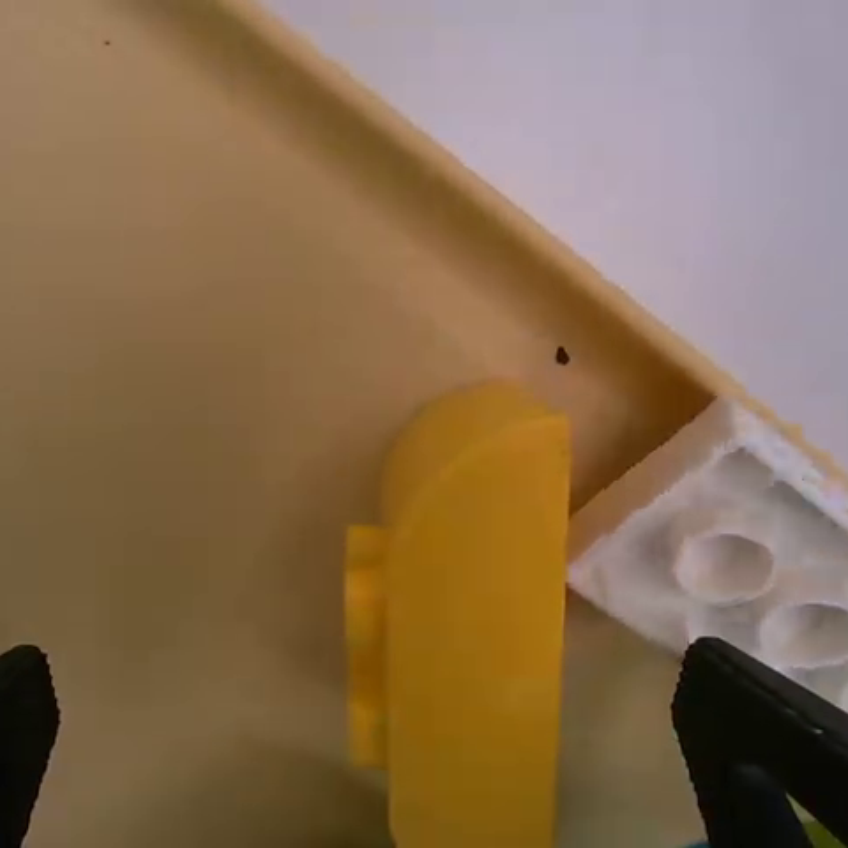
Euclidean distance to the yellow block at 474,638 from fingertips (inches): 0.9
offset from gripper axis to the white block at 739,513 (inches; count left and up as positive): (-1.9, +0.9)
end effector to the white block at 739,513 axial (inches): 0.3
